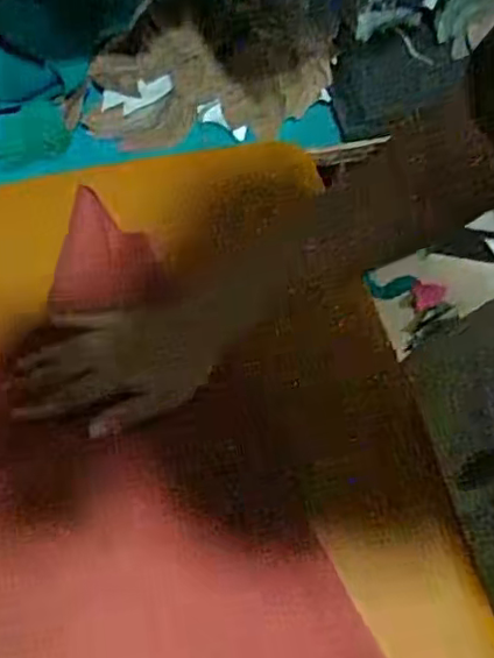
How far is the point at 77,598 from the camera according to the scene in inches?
18.62

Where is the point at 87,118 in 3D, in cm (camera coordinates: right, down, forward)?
(-18.2, -23.7, 76.6)

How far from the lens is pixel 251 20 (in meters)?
0.841

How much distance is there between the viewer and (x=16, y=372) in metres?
0.499

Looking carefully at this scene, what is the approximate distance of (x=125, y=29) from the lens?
83.2cm

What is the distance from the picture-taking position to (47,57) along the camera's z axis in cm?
81.8

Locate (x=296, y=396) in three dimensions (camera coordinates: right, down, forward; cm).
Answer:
(3.5, 5.2, 55.4)

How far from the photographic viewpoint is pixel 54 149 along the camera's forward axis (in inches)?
29.61

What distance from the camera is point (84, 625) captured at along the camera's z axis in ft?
1.532

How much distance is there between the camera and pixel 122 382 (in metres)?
0.514

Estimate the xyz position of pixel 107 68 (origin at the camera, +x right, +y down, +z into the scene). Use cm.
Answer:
(-16.7, -30.7, 80.4)

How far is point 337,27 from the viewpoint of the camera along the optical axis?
792 mm
